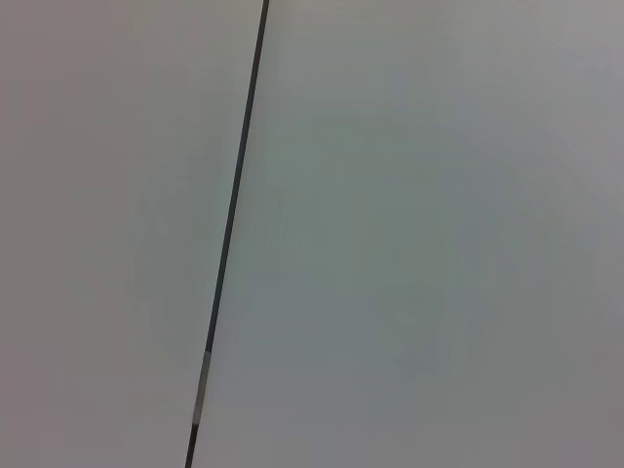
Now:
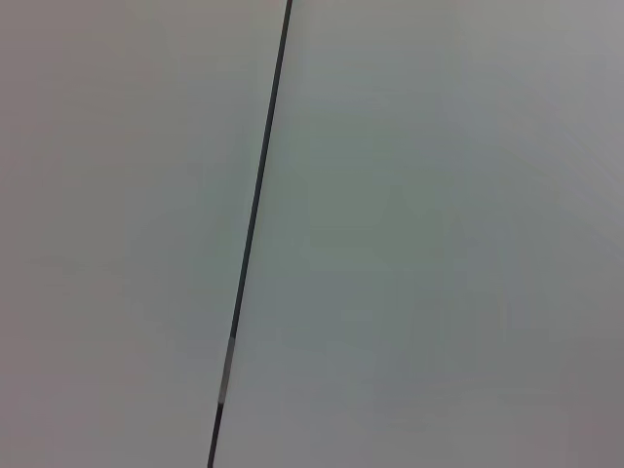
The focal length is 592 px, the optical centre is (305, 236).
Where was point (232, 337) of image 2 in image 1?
[208, 352]
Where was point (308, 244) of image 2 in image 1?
[291, 249]
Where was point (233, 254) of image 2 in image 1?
[209, 261]
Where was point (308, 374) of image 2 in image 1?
[291, 391]
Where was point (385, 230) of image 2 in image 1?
[374, 234]
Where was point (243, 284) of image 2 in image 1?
[220, 292]
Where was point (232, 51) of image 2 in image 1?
[207, 40]
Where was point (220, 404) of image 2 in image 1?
[195, 425]
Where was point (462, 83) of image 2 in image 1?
[455, 76]
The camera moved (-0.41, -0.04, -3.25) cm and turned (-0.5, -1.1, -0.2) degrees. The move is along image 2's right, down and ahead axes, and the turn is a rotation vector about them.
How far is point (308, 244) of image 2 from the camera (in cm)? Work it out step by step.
Same point in image 1: (291, 249)
Lens distortion: small
Corrected for the turn = (291, 249) rotated by (0.5, 1.1, 0.2) degrees = (302, 244)
Shift in x = 302 - 308 = -6 px, too small to triangulate
Estimated depth ≈ 42.8 cm
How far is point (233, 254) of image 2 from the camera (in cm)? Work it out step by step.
Same point in image 1: (209, 261)
Lens distortion: small
Corrected for the turn = (209, 261) rotated by (0.5, 1.1, 0.2) degrees = (221, 255)
Shift in x = 221 - 233 = -12 px
Pixels from centre = 221 - 305 = -84 px
Depth = (focal length · move right - pixels from centre · move ahead) / shift = (592 · (-0.41) - (-84) · (-3.25)) / (-12) = (-242.72 - 273) / (-12) = -515.72 / (-12) = 43.0 cm
